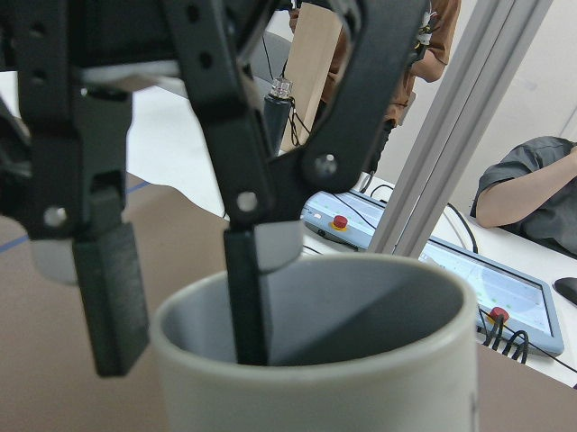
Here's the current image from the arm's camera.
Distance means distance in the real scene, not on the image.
1. How far is the point at (3,254) away from the point at (135,55)? Round it.
Around 0.48 m
2. Compared with the point at (226,118), is the point at (142,268) farther from the camera?
Yes
3. Give me the depth of the point at (3,254). Round it.
Around 0.47 m
4. Is the point at (135,55) farther from the camera than the point at (537,379), or is it the other way around?
The point at (537,379)
